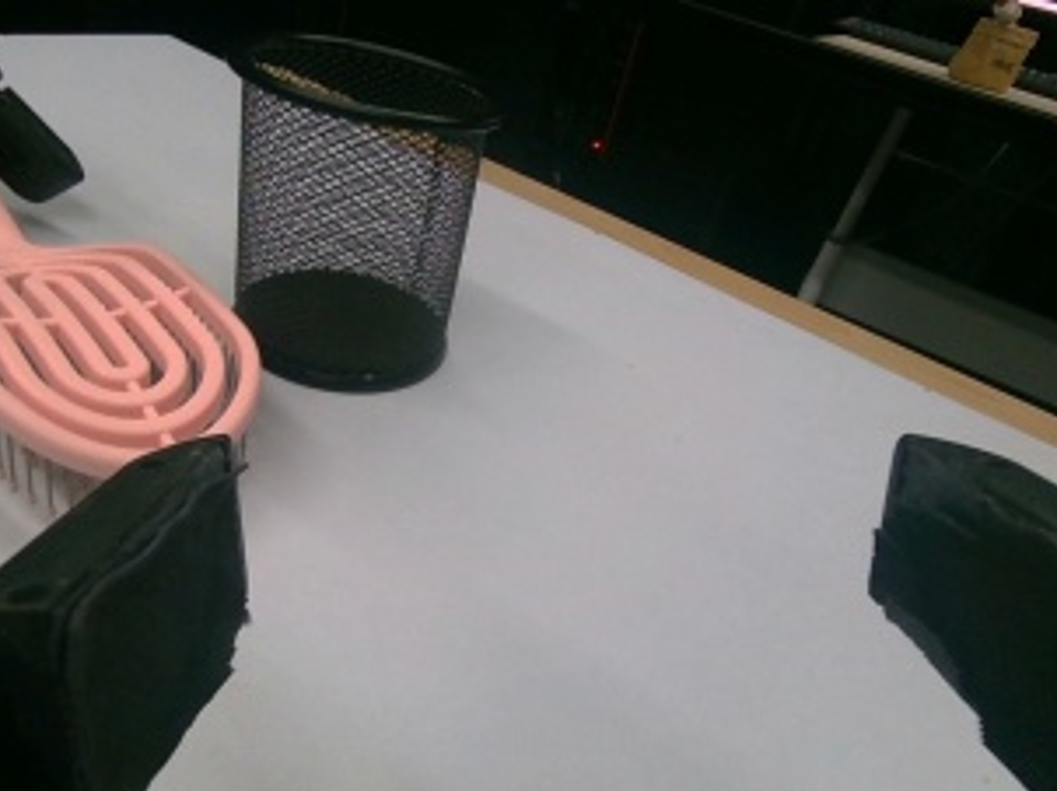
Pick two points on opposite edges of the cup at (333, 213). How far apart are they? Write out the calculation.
True span ≈ 7.6 cm
Endpoints: (239, 213), (470, 213)
Span in the image = 470 - 239 = 231 px
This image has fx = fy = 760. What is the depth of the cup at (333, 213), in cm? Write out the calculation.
Depth = focal length · true span / span in the image = 760 · 7.6 / 231 = 25.0 cm
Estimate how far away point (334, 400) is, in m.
0.266
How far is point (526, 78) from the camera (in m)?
1.543
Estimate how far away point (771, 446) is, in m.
0.307
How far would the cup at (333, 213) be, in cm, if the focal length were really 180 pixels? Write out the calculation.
Depth = focal length · true span / span in the image = 180 · 7.6 / 231 = 5.9 cm
